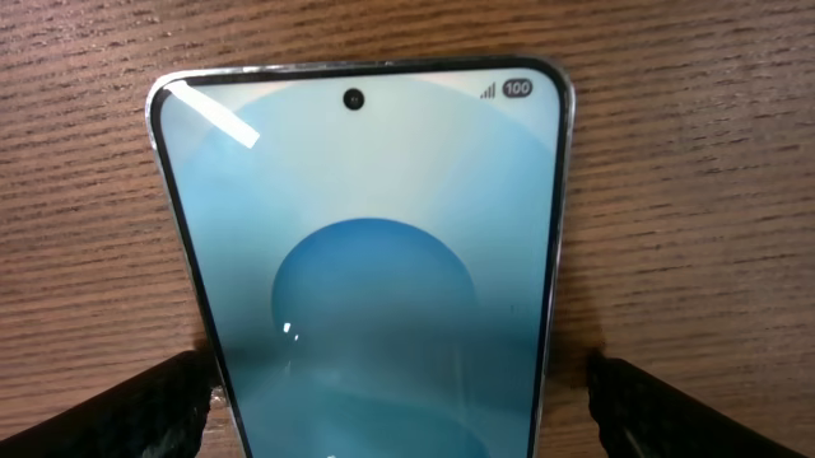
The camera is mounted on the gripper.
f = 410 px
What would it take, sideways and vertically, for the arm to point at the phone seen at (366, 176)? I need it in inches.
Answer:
left: 0.3 in / up: 1.9 in
